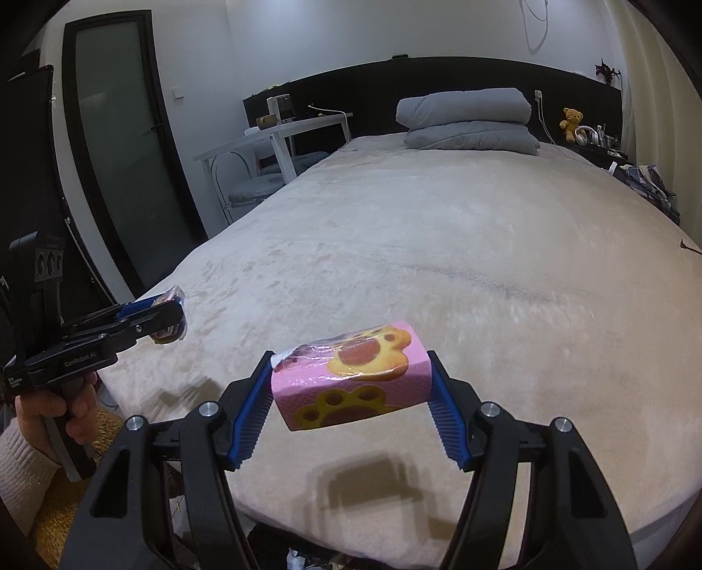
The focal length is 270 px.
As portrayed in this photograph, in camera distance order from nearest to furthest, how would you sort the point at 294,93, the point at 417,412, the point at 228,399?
the point at 228,399 < the point at 417,412 < the point at 294,93

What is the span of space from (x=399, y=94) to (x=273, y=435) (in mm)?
1953

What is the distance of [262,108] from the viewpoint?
5.830 ft

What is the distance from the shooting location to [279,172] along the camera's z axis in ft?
5.32

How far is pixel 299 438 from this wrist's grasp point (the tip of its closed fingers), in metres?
0.13

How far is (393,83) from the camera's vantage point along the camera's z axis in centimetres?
140.3

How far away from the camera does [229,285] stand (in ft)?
1.36

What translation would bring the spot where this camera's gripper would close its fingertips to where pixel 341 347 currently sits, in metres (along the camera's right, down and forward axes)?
(-0.004, -0.014, -0.023)

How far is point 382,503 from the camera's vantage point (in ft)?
0.51

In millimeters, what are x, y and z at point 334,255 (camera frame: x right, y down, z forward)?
(-21, -55, 414)

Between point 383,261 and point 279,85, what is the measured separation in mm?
2098

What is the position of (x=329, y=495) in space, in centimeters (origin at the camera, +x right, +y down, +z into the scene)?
(-1.4, 16.1, 16.8)

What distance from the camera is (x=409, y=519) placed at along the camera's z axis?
142 mm

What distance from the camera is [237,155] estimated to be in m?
1.52

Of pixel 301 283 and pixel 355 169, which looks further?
pixel 355 169

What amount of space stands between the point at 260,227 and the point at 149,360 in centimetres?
37.3

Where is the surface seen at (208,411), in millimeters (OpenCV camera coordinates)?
(-44, 38, 71)

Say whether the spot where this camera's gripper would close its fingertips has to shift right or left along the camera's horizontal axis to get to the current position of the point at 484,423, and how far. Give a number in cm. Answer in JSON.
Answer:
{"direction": "right", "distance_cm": 4.0}

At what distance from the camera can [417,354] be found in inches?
3.87

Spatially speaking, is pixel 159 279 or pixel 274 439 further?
pixel 159 279

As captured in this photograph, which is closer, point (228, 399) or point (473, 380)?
point (228, 399)

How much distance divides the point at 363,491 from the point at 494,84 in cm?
203.2

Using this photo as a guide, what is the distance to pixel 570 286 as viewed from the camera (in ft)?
0.85

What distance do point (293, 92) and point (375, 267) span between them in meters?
2.01

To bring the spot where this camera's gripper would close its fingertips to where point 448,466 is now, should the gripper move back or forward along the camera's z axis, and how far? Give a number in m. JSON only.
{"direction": "forward", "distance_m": 0.036}

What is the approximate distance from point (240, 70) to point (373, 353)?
261.8cm

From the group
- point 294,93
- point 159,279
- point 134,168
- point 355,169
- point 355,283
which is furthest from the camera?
point 294,93
